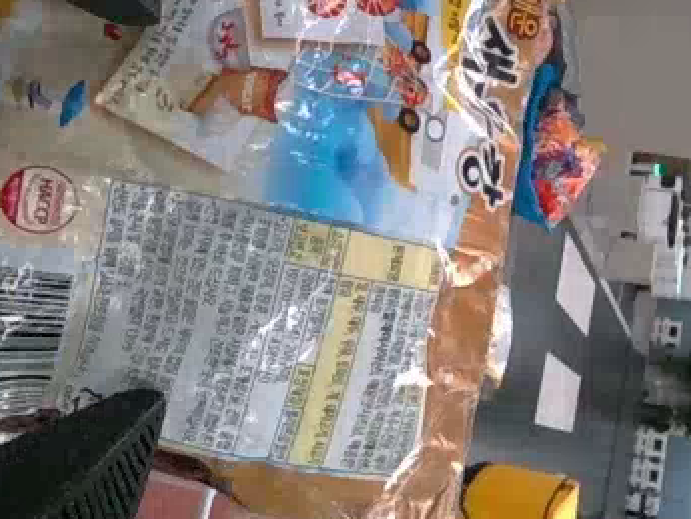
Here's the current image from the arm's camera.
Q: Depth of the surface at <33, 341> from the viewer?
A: Looks like 192 mm.
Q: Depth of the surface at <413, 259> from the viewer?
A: Looks like 198 mm.
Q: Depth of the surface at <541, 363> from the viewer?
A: Looks like 5431 mm.
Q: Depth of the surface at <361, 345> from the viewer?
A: Looks like 199 mm.
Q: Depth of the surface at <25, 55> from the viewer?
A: Looks like 185 mm.
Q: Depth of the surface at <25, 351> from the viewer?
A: Looks like 193 mm.
